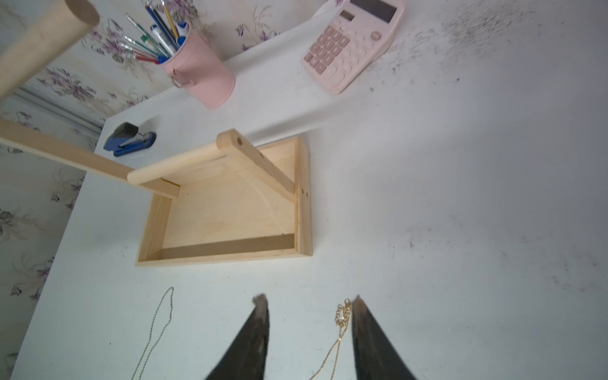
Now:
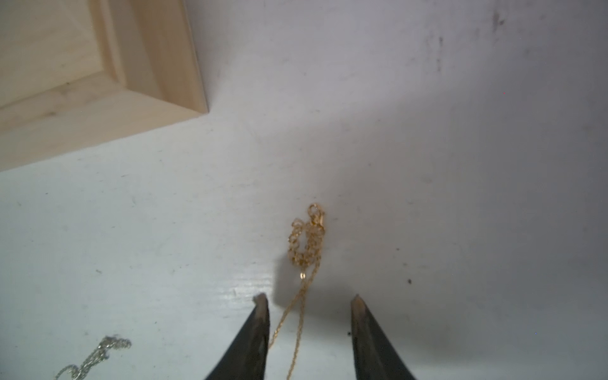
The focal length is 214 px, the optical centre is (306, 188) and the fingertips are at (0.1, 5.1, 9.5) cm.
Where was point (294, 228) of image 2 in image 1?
[338, 308]
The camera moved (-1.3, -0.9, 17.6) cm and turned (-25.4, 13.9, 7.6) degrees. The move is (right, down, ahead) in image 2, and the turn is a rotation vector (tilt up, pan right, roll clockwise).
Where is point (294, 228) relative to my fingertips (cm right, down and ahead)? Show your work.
In image 1: (338, 308)
Lens distortion: small, but non-square pixels can throw off triangulation
Depth: about 9.9 cm
Right of the camera: about -0.5 cm
Down from the camera: about 1.7 cm
From the fingertips = (right, down, depth) - fingertips = (-0.5, 1.7, 9.9) - (0.1, 5.1, 9.5) = (-0.6, -3.4, 0.4) cm
Between the fingers? no
